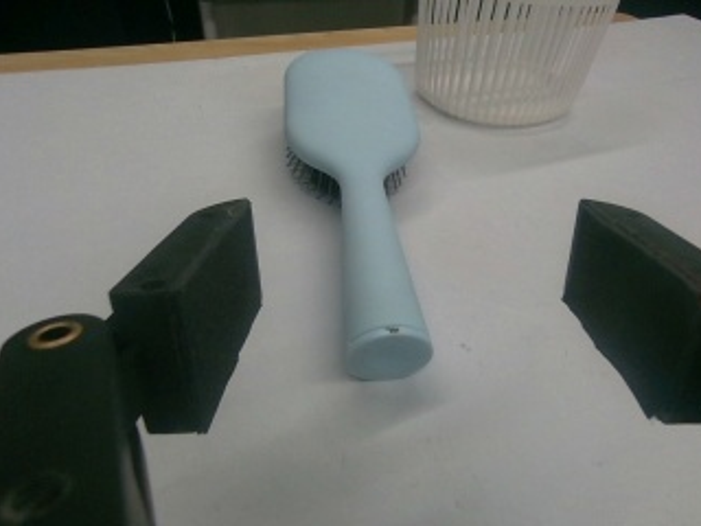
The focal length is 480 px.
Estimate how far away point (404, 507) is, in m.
0.15
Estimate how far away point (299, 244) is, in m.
0.23
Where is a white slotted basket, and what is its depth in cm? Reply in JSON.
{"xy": [504, 49], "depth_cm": 29.9}
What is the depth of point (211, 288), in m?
0.08
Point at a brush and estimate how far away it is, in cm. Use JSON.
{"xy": [353, 130], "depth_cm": 24.3}
